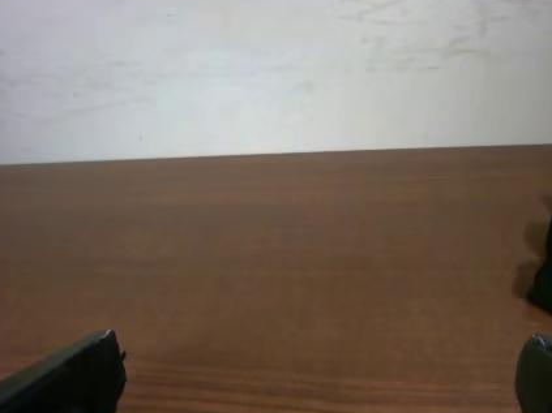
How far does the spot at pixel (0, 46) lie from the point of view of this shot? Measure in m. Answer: around 0.643 metres
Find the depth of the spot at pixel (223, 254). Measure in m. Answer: around 0.437 metres
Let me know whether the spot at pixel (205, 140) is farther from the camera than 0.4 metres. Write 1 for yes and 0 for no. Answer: 1
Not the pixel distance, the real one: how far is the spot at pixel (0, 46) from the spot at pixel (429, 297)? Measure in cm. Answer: around 67.6 centimetres
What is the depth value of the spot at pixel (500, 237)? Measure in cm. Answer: around 39.5 centimetres
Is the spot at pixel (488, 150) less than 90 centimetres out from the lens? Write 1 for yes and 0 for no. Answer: 1
